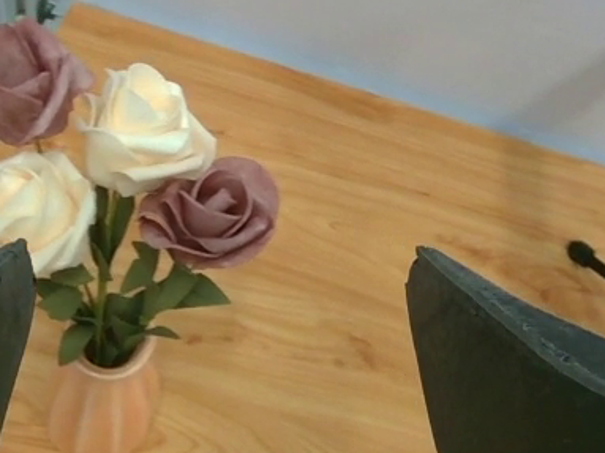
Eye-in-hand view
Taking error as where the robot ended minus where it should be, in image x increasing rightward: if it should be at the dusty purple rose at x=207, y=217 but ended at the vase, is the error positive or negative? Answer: negative
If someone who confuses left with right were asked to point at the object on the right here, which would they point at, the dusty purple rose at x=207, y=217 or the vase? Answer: the vase
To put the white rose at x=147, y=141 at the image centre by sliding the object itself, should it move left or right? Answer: right
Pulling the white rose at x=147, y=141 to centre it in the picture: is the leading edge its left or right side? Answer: right
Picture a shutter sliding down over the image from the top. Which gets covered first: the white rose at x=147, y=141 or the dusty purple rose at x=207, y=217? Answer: the white rose
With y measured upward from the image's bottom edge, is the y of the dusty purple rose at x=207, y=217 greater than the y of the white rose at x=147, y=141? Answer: no
